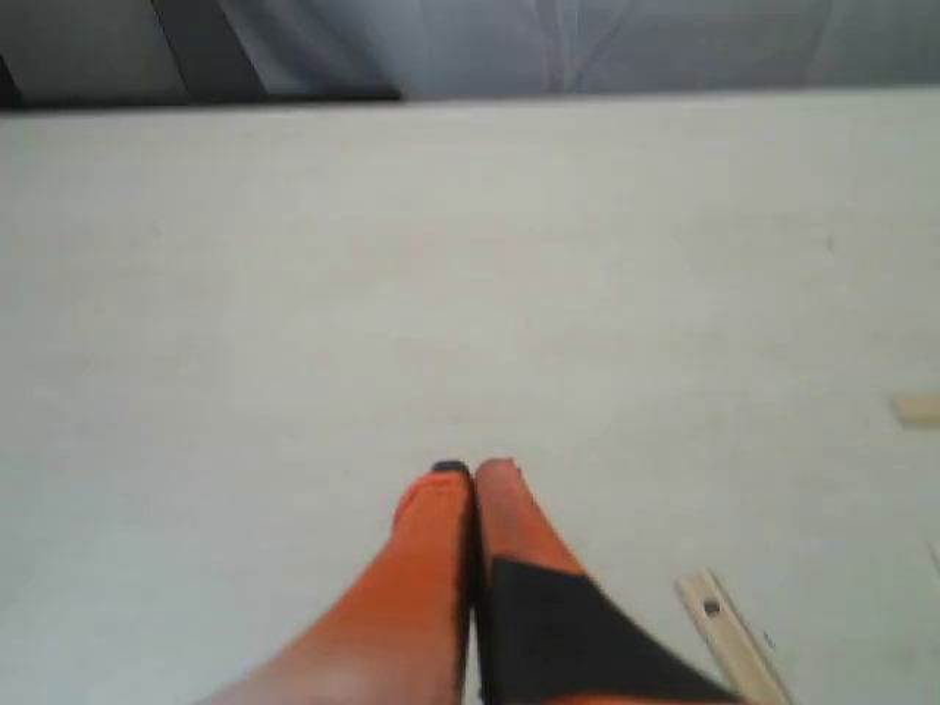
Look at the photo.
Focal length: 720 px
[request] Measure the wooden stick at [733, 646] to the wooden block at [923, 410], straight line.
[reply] 182 mm.
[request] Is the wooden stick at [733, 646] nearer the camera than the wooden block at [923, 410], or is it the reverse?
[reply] The wooden stick.
